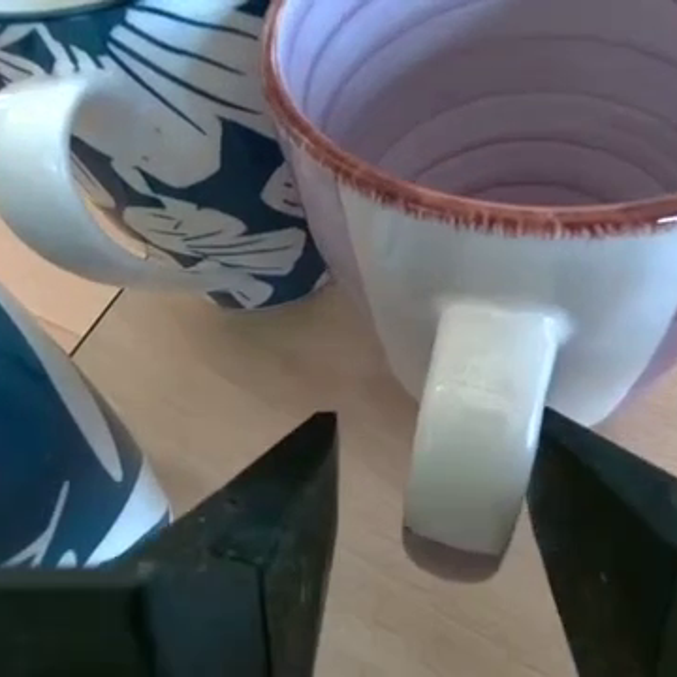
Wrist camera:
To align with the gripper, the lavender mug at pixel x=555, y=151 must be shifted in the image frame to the left.
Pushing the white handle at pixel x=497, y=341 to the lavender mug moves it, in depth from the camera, farther
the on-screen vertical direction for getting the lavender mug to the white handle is down
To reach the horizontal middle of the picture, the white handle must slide left.
